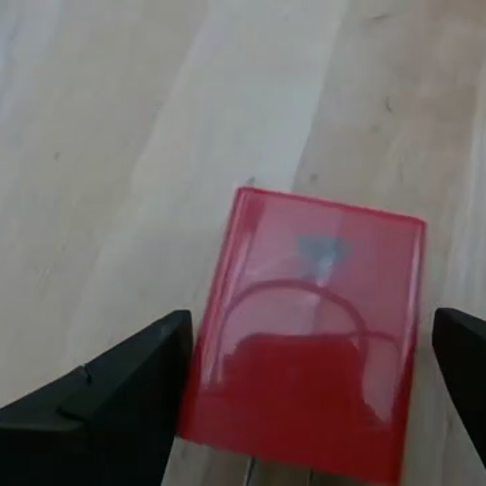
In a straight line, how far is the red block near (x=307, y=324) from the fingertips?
Roughly 2.5 centimeters

